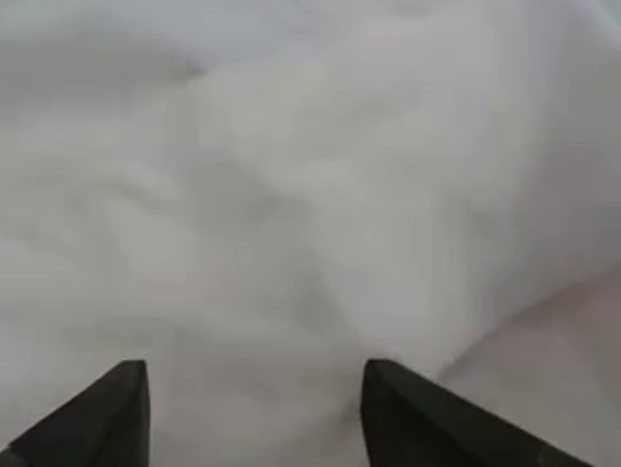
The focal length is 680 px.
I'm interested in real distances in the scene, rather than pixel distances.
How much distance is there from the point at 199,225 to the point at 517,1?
67mm

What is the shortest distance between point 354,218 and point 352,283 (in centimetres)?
1.2

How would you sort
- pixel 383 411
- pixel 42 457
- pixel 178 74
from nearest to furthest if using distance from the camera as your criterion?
pixel 42 457 < pixel 383 411 < pixel 178 74

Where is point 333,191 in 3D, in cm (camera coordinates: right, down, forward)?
(0.4, -0.7, 12.5)

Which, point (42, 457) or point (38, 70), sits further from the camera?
point (38, 70)

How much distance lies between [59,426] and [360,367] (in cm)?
5.9

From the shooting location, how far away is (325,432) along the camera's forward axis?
11.9 cm

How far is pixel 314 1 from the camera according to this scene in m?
0.129

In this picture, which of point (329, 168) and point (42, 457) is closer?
point (42, 457)

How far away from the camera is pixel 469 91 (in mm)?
126

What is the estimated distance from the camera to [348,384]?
0.120 m

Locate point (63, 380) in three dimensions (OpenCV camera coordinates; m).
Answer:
(-0.048, 0.028, 0.124)

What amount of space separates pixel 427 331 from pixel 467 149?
0.105 ft

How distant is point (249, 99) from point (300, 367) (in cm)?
5.1

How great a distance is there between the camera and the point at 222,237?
0.127 metres

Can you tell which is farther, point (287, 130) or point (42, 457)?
point (287, 130)

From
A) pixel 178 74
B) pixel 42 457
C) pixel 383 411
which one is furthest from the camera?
pixel 178 74

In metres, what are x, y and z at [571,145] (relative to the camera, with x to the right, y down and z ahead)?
(0.042, -0.014, 0.120)

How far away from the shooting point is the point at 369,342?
12.0cm

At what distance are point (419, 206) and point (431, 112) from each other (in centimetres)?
1.7

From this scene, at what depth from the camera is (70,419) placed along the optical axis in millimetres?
78

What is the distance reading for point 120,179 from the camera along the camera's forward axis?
0.430 feet

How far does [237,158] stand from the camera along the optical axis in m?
0.128
